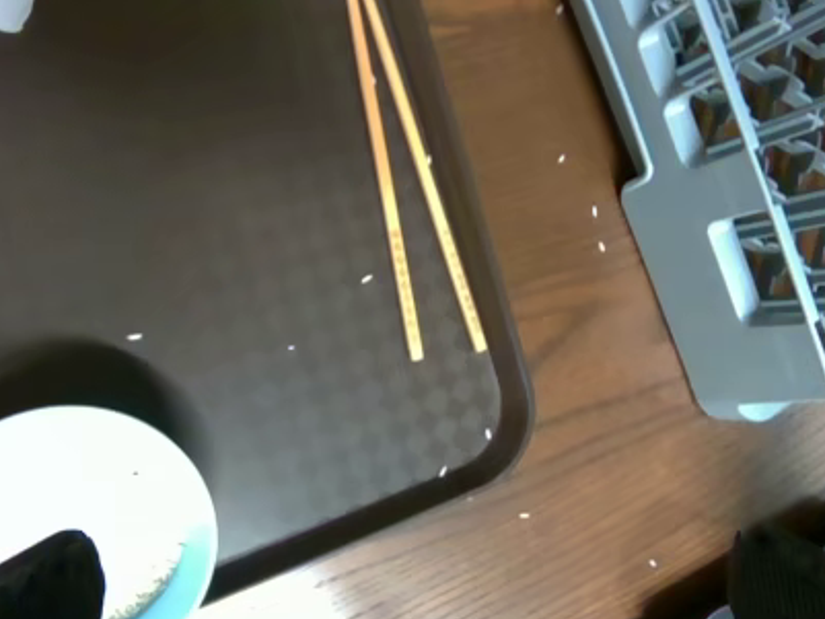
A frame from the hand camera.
In the end effector frame, the vertical misalignment between the approach axis and the black tray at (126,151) is 0.5 cm up.
Seen from the wrist camera, the black tray is offset from the fingertips by 14.2 cm left.
The lateral move that lines the hand up with the white bowl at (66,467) is 16.0 cm left.
